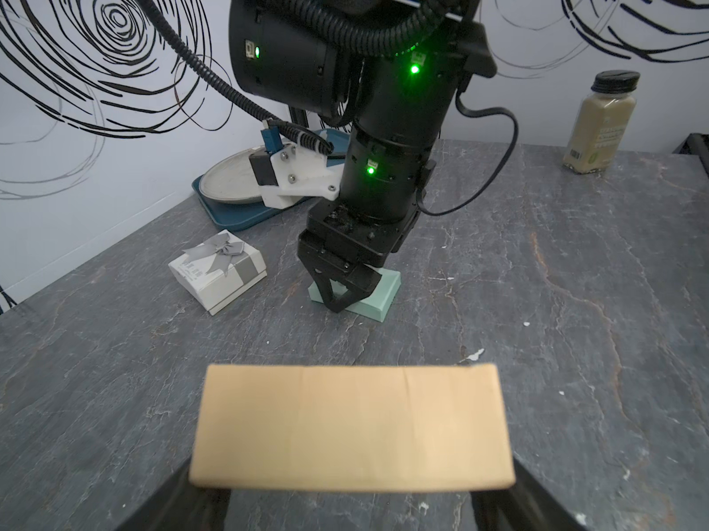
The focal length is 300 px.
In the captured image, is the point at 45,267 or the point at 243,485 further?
the point at 45,267

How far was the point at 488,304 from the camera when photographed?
0.909ft

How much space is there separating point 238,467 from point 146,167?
57.5 centimetres

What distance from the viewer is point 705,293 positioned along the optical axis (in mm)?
255

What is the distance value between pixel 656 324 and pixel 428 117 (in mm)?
246

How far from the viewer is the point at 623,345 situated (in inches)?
9.14

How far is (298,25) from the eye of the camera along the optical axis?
0.510ft

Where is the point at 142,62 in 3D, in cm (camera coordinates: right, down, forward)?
(-33.3, -29.9, 46.6)

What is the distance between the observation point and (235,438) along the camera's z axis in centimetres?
7.1

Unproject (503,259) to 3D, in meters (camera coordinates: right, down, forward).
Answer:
(0.157, -0.005, 0.316)

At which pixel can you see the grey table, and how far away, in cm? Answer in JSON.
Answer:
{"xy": [574, 322], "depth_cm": 25.2}

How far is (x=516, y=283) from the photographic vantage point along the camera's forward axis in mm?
291

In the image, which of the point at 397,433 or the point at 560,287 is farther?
the point at 560,287

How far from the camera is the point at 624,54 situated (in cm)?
43.0

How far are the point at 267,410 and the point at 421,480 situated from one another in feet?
0.13

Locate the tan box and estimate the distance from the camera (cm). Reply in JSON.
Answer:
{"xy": [351, 423], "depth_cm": 7.3}

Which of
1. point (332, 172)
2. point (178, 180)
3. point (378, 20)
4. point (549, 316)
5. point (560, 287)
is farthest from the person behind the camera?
point (178, 180)

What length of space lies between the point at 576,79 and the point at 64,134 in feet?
2.48

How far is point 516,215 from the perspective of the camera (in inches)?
14.49
